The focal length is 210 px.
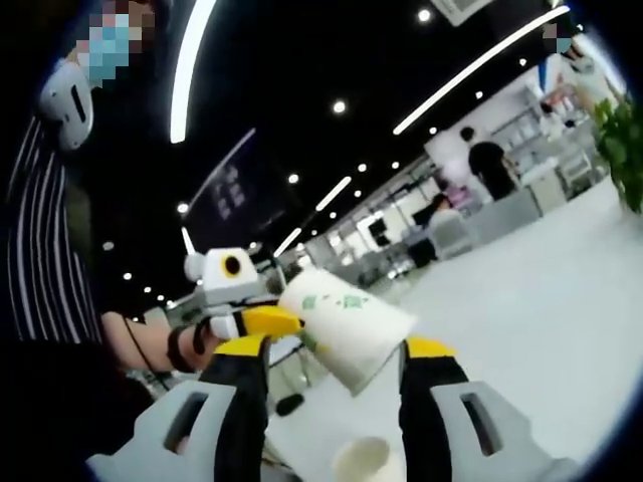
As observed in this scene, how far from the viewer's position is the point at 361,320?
0.127 metres

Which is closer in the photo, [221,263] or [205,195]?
[221,263]

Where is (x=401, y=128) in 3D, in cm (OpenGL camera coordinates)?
(119.4, 201.9, -314.5)

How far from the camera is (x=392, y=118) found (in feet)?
10.816

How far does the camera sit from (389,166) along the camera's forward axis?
5.066 m

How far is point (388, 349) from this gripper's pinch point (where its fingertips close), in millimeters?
27

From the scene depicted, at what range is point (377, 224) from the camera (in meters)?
4.960

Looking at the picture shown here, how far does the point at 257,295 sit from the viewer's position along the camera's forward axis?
0.805 feet

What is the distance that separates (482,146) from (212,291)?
8.413ft

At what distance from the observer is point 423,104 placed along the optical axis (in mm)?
2649

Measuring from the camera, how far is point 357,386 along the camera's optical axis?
11.5 cm

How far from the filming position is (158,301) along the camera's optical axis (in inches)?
181.44

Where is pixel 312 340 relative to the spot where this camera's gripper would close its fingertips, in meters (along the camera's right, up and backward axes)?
(-0.024, -0.009, -0.005)

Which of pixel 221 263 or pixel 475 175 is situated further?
pixel 475 175

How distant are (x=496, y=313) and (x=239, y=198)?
838 mm

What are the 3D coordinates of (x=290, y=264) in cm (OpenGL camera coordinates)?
(-122.4, -58.2, -627.1)

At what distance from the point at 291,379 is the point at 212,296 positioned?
52.1cm

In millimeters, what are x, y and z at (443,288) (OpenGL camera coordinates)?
(459, -180, -783)

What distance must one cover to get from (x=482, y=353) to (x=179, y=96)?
1850 mm

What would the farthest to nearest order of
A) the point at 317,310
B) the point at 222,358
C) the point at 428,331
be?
1. the point at 428,331
2. the point at 317,310
3. the point at 222,358

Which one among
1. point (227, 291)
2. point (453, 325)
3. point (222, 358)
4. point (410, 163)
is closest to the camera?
point (222, 358)

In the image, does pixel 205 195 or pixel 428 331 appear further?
pixel 205 195

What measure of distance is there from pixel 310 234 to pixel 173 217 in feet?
13.027

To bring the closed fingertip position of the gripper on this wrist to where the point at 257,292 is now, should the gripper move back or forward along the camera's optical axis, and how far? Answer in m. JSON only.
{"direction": "forward", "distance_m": 0.118}

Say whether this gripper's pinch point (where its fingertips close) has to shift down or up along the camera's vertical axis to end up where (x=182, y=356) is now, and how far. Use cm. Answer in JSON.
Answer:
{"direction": "down", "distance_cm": 10.3}

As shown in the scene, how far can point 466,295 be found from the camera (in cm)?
59.2

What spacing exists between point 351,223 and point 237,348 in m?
5.879
